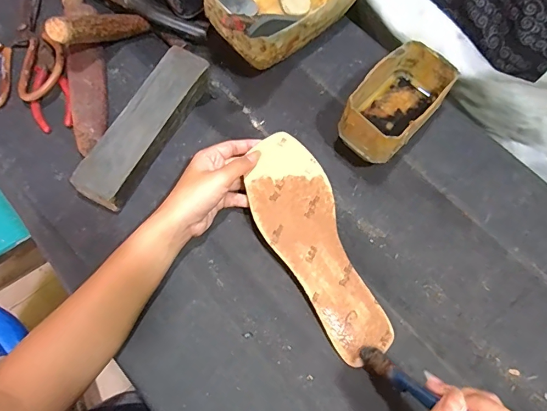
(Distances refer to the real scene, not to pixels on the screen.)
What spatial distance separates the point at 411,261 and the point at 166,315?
0.888 feet

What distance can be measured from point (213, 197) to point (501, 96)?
48.4 centimetres

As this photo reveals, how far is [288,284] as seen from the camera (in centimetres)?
42.2

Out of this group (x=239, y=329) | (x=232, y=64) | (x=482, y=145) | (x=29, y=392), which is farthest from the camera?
(x=232, y=64)

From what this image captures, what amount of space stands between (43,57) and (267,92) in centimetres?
27.0

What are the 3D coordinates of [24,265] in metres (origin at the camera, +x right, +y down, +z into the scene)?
(-0.624, 0.150, 1.038)

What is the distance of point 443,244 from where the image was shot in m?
0.462

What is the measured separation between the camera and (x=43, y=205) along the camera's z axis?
0.440 metres

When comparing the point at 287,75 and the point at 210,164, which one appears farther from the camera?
the point at 287,75

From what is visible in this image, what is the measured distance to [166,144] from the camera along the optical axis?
46.9cm

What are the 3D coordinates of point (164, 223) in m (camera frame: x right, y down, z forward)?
(-0.100, 0.017, 0.381)

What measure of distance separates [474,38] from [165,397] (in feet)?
1.966

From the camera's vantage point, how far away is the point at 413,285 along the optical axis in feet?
1.484

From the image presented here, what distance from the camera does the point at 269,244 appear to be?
1.341 ft

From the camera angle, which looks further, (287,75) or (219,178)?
(287,75)

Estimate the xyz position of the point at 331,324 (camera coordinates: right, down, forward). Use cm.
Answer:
(5.6, 11.3, 39.3)

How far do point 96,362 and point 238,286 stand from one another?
14.3 centimetres

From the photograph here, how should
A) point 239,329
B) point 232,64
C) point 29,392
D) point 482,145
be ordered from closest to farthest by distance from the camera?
point 29,392, point 239,329, point 482,145, point 232,64

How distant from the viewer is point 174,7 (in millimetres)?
533

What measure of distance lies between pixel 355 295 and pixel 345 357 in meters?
0.058

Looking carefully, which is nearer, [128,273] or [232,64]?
[128,273]

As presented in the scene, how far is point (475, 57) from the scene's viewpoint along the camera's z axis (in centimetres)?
61.5

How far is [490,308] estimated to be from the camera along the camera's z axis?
44.1 cm
